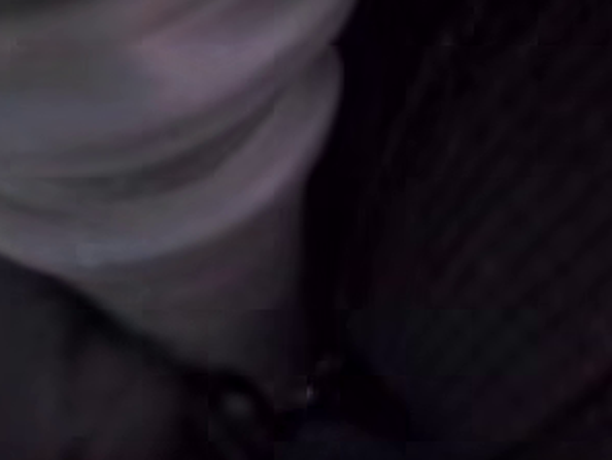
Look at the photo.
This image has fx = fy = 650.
how about the point at (573, 248), is it farther than 9 centimeters from the camera
A. No
B. Yes

A

how about the point at (161, 85), is it farther than 2 centimeters from the camera
A. No
B. Yes

B

how about the point at (235, 56), is it farther than 3 centimeters from the camera
A. Yes
B. No

A

how about the point at (553, 97), is it farther than 14 centimeters from the camera
A. Yes
B. No

B

how about the point at (196, 44), is it farther than 10 centimeters from the camera
A. Yes
B. No

B

how about the point at (542, 89), is it farther than 4.8 centimeters from the camera
A. No
B. Yes

B

The point at (545, 279) is how far from the camera?
A. 57 centimeters
B. 27 centimeters
C. 13 centimeters
D. 6 centimeters

D

